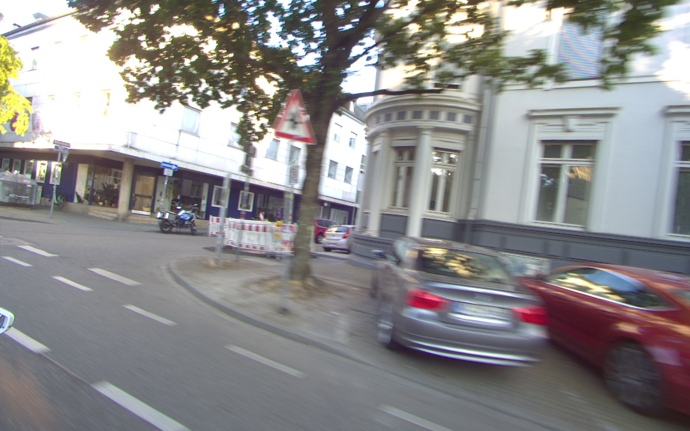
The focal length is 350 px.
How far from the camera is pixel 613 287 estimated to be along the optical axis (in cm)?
479

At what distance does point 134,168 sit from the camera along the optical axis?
68.6ft

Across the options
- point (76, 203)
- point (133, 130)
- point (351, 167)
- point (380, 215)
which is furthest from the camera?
point (351, 167)

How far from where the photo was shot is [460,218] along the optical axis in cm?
1098

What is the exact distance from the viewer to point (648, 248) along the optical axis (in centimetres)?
824

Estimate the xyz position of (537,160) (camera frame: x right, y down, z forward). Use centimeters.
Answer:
(509, -166, 948)

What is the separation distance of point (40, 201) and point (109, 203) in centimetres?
503

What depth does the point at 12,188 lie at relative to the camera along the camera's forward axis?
663 inches

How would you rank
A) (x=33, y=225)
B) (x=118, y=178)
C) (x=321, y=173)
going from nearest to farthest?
(x=321, y=173)
(x=33, y=225)
(x=118, y=178)

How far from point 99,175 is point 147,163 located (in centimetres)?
457

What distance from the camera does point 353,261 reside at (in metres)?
12.4

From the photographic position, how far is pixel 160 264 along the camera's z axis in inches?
339

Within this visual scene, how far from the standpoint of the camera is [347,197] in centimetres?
3409

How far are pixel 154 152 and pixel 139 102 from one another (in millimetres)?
10329

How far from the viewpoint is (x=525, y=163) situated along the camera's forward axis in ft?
31.6

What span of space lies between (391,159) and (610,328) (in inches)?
340

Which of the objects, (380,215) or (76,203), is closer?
(380,215)

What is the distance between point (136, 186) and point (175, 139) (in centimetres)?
399

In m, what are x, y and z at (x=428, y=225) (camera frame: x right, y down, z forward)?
(2.58, 0.00, 11.09)

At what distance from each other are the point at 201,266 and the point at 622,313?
26.0 ft

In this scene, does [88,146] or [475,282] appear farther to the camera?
[88,146]

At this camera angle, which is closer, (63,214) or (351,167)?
(63,214)

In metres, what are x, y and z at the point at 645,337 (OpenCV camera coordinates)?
(3.10, 1.12, 3.68)
